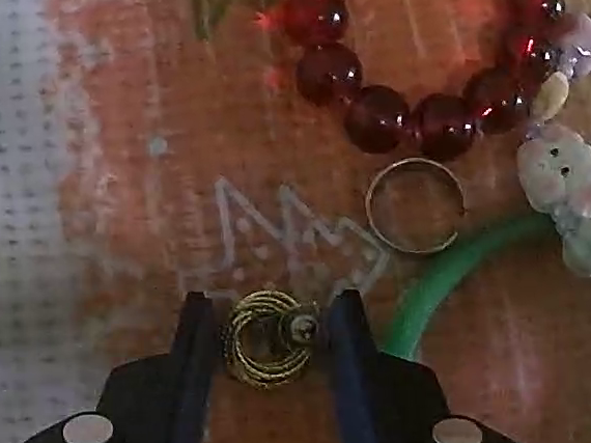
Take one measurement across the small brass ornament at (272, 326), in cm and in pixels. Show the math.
True size ≈ 1.9 cm
Opposite edges: (259, 387), (281, 291)
Apparent size = sqrt((281 - 259)^2 + (387 - 291)^2) = 98 px
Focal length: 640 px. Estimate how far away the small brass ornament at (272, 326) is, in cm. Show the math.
Depth = focal length * true size / apparent size = 640 * 1.9 / 98 = 12.4 cm
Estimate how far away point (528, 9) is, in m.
0.131
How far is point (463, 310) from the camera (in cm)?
11.9
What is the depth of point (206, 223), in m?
0.121
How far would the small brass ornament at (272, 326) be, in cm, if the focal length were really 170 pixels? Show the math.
Depth = focal length * true size / apparent size = 170 * 1.9 / 98 = 3.3 cm
